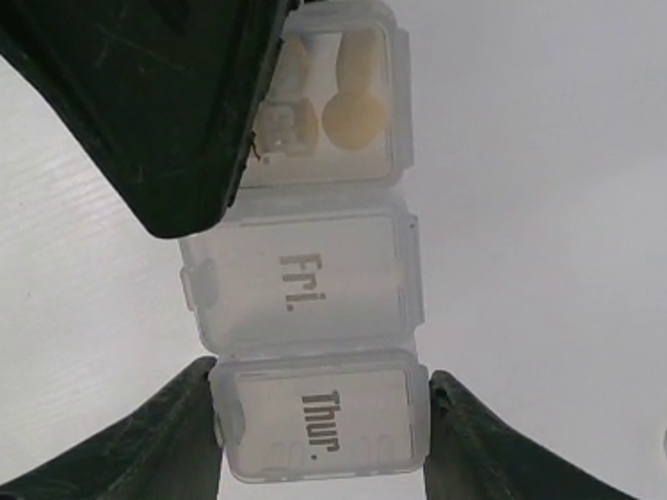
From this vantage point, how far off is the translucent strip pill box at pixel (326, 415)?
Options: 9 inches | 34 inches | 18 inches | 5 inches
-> 5 inches
